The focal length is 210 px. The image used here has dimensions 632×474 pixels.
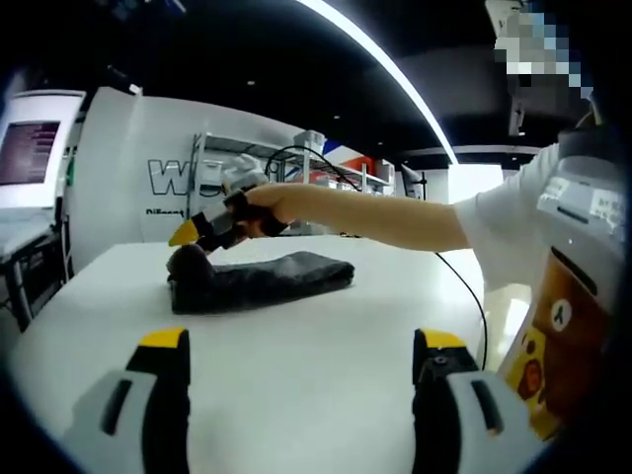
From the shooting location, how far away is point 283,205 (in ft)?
1.051

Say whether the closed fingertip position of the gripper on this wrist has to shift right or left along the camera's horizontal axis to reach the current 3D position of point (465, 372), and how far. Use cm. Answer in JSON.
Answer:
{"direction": "right", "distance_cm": 6.3}

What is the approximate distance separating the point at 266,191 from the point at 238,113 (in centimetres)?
325.6

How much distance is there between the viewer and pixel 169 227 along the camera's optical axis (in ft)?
6.777

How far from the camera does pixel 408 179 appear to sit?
2.216m

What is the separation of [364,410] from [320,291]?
0.281 metres

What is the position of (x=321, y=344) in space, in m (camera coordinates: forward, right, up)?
(0.215, 0.011, -0.120)

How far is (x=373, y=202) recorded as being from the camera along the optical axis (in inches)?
11.88

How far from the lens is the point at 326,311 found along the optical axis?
0.307 m

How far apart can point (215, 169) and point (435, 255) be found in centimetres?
242.8

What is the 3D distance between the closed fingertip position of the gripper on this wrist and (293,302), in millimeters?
221

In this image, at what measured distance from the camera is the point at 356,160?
15.817ft

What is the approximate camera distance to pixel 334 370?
0.547 feet

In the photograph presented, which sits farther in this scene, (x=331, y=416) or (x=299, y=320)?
(x=299, y=320)

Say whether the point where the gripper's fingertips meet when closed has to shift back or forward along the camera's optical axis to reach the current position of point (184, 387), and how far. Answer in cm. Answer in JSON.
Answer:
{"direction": "back", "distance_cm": 6.6}

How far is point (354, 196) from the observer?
1.016 feet

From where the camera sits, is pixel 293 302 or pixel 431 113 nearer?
pixel 293 302

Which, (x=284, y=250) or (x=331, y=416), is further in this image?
(x=284, y=250)

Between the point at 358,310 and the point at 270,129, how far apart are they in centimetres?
354.2

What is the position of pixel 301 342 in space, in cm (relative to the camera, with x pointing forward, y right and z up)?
(21.8, -1.1, -11.9)

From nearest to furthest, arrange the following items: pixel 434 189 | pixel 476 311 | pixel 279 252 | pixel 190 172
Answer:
pixel 476 311 → pixel 279 252 → pixel 190 172 → pixel 434 189

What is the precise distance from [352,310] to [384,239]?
0.122 meters

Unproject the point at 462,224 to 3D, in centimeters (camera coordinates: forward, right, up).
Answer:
(26.2, 23.5, 2.1)

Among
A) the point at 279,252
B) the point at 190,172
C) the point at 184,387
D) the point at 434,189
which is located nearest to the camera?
the point at 184,387

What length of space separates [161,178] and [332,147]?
3.444 m

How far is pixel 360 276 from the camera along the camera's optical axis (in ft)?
1.677

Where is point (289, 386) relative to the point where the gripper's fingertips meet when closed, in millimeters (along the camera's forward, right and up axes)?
(18, -16, -74)
